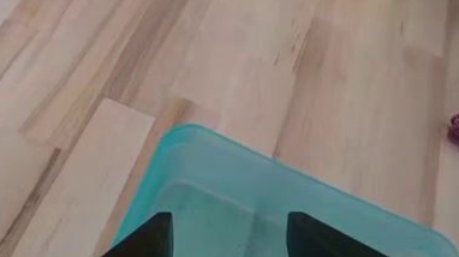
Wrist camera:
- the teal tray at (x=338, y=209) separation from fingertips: 0.149 meters
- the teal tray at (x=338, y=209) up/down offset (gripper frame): 0.051 meters down
